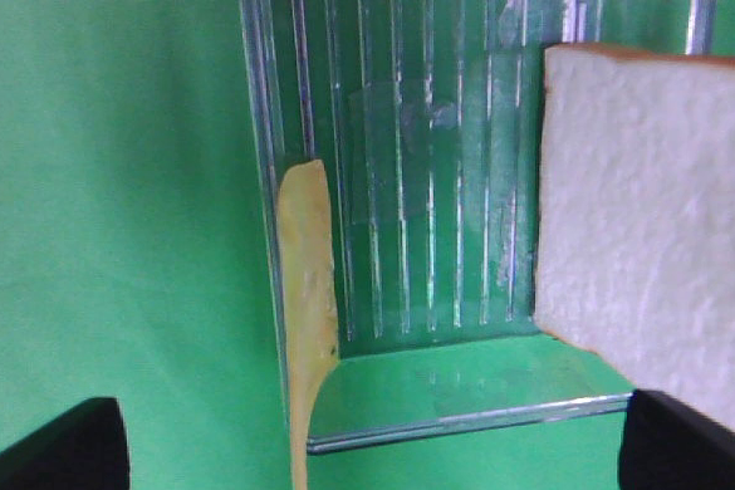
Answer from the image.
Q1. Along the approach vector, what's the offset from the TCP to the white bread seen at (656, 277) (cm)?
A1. 7 cm

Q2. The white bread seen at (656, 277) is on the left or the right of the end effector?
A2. Right

